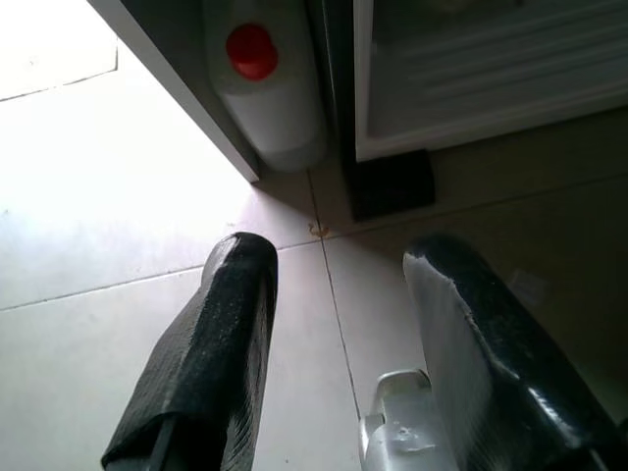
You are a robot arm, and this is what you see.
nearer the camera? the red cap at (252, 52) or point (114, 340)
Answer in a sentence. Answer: Of point (114, 340) and the red cap at (252, 52), the one nearer the lens is the red cap at (252, 52).
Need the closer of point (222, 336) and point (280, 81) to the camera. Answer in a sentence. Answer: Of point (222, 336) and point (280, 81), the lower depth value goes to point (222, 336).
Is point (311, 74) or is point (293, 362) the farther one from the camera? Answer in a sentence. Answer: When point (311, 74) and point (293, 362) are compared by camera distance, the farther is point (293, 362).
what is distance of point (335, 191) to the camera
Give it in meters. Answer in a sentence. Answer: The z-distance from the camera to point (335, 191) is 0.582 m.
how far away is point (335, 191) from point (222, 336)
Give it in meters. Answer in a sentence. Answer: Between point (222, 336) and point (335, 191), the distance is 0.528 m.
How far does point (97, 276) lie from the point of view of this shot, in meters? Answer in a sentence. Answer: In camera coordinates, point (97, 276) has a depth of 0.616 m.
